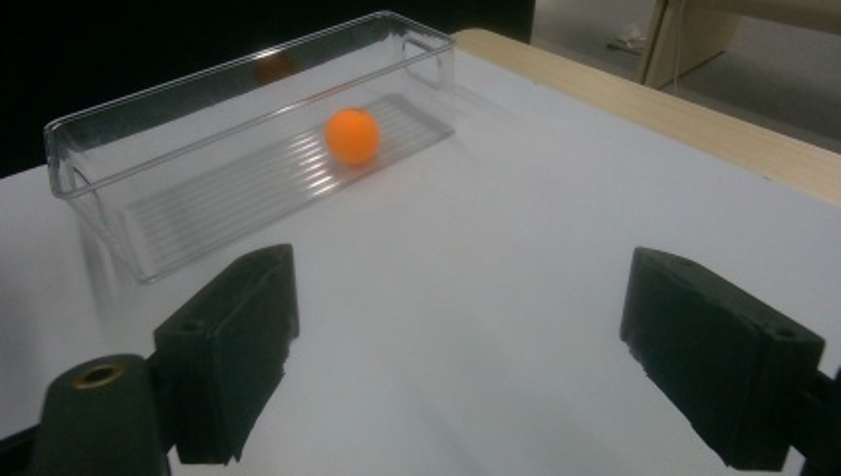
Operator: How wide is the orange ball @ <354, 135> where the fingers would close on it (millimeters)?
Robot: 37 millimeters
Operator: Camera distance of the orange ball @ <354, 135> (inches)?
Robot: 11.6 inches
